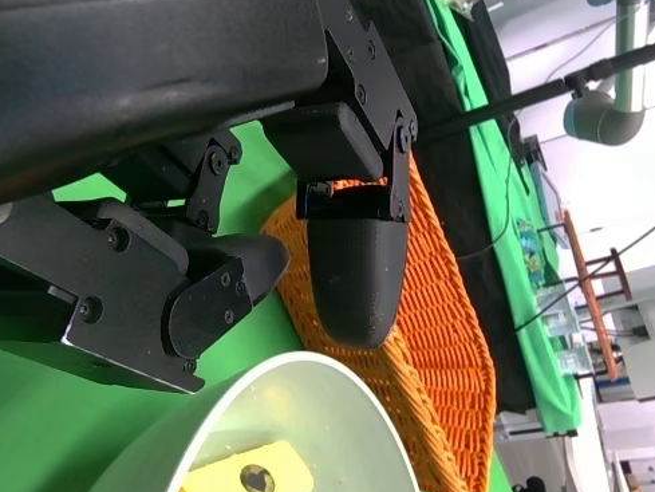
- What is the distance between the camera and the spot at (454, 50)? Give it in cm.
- About 82.6 centimetres from the camera.
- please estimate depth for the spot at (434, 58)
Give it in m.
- It's roughly 0.781 metres from the lens.
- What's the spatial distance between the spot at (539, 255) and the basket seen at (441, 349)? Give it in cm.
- Approximately 60.4 centimetres.
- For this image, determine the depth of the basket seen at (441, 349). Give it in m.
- 0.509 metres from the camera.
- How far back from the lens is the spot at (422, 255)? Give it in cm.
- Roughly 48.6 centimetres from the viewpoint.
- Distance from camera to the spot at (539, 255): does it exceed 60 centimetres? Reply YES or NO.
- YES
